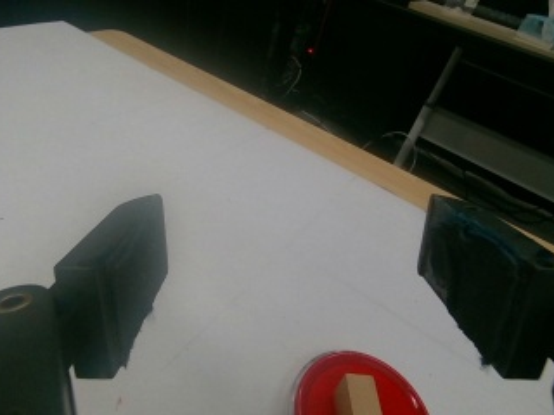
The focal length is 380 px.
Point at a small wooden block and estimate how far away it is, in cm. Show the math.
Location: (357, 395)
Edges: (336, 394), (376, 394)
Span in pixels = 376 − 336 = 40 px
Physical span ≈ 2.0 cm
Depth = focal length × physical span / span in pixels = 380 × 2.0 / 40 = 19.0 cm
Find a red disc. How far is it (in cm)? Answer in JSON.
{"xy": [322, 389], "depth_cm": 20.3}
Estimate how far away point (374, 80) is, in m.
1.66
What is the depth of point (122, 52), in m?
0.53
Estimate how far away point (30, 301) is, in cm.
6.1
